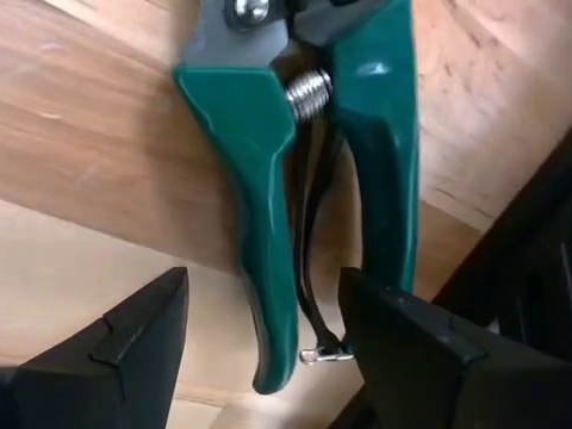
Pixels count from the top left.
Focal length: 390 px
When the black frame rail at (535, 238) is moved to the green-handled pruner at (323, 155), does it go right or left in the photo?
Left.
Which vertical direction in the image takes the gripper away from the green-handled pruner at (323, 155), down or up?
Down.
